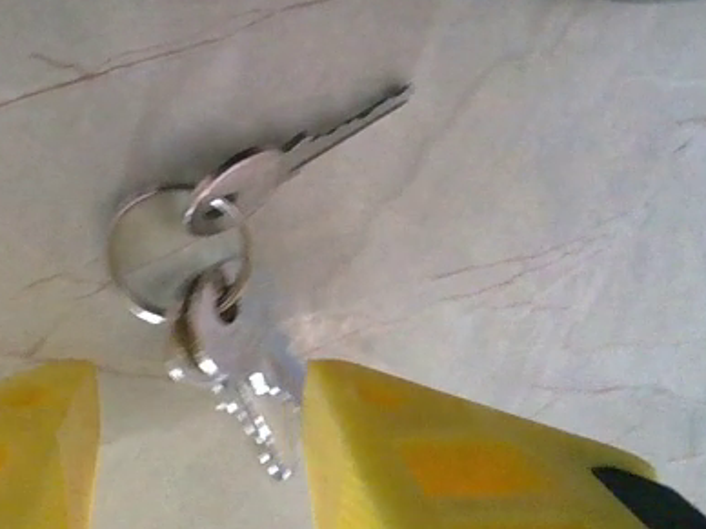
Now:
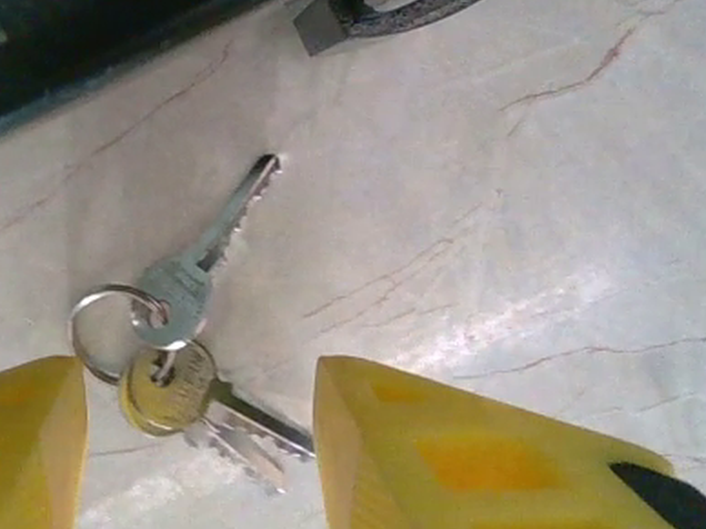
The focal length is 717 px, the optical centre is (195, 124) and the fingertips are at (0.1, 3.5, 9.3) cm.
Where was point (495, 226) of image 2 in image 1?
[630, 240]
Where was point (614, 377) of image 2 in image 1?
[661, 422]
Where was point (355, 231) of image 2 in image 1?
[509, 199]
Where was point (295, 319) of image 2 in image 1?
[423, 277]
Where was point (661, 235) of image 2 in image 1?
out of view
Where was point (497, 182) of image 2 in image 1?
[649, 195]
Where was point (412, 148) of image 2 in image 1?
[593, 128]
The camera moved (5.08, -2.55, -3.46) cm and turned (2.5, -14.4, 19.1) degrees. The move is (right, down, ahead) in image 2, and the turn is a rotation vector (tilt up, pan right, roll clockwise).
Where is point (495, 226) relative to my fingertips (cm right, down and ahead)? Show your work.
In image 1: (630, 240)
Lens distortion: small
Without the rotation = (630, 240) rotated by (-2.5, 14.4, -19.1) degrees = (953, 84)
Shift in x = 953 - 495 = 458 px
Pixels from centre = 953 - 195 = 758 px
Depth = (focal length * move right - pixels from centre * move ahead) / shift = (717 * 5.08 - 758 * (-3.46)) / 458 = (3642.36 - (-2622.68)) / 458 = 6265.04 / 458 = 13.7 cm
Right of the camera = (x - centre x) * depth / focal length = (495 - 195) * 13.7 / 717 = 5.7 cm
Down from the camera = (y - centre y) * depth / focal length = (226 - 124) * 13.7 / 717 = 1.9 cm
Offset = (right, down, depth) - fingertips = (5.7, 1.9, 13.7) - (0.1, 3.5, 9.3) = (5.6, -1.6, 4.4) cm
Would closing now pinch that exact spot? no
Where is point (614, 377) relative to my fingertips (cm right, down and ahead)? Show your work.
In image 1: (661, 422)
Lens distortion: small
Without the rotation = (661, 422) rotated by (-2.5, 14.4, -19.1) degrees = (1094, 289)
Shift in x = 1094 - 614 = 480 px
Pixels from centre = 1094 - 195 = 899 px
Depth = (focal length * move right - pixels from centre * move ahead) / shift = (717 * 5.08 - 899 * (-3.46)) / 480 = (3642.36 - (-3110.54)) / 480 = 6752.9 / 480 = 14.1 cm
Right of the camera = (x - centre x) * depth / focal length = (614 - 195) * 14.1 / 717 = 8.2 cm
Down from the camera = (y - centre y) * depth / focal length = (377 - 124) * 14.1 / 717 = 5.0 cm
Offset = (right, down, depth) - fingertips = (8.2, 5.0, 14.1) - (0.1, 3.5, 9.3) = (8.1, 1.5, 4.8) cm
Would closing now pinch that exact spot? no
